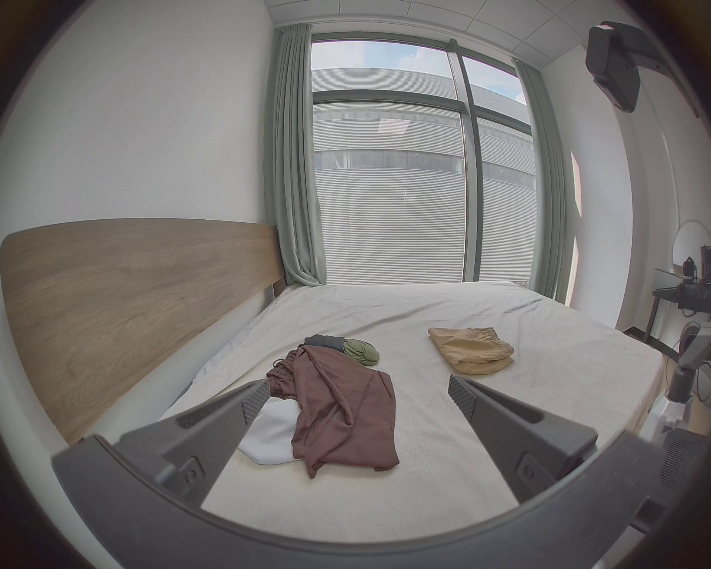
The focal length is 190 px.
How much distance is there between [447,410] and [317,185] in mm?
1615

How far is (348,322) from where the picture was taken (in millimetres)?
858

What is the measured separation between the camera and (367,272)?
1615mm

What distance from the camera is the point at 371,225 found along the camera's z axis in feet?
5.020

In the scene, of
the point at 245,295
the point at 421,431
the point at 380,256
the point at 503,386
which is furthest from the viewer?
the point at 380,256

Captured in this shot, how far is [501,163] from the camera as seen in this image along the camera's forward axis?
1.310 meters

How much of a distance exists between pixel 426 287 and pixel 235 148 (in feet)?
5.093

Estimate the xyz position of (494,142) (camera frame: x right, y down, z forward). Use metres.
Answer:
(1.295, -1.326, 1.270)

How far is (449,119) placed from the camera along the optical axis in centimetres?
129.5

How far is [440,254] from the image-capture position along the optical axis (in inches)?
63.21

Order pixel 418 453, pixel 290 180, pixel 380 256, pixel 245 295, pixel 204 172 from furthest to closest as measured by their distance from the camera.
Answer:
pixel 380 256 → pixel 290 180 → pixel 245 295 → pixel 204 172 → pixel 418 453

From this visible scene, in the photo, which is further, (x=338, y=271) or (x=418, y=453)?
(x=338, y=271)

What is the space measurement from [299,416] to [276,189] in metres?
1.345

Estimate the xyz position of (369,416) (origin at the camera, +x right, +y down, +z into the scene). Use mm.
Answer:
(31, 289, 370)

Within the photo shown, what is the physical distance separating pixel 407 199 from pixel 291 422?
162.5 centimetres

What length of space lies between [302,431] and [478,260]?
1.770 m

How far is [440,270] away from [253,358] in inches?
62.32

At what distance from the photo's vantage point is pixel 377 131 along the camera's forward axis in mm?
1330

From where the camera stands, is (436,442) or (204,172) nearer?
(436,442)

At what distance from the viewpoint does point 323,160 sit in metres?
1.382

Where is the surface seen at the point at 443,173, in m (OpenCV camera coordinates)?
(0.770, -0.967, 1.434)

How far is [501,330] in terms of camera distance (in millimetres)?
699
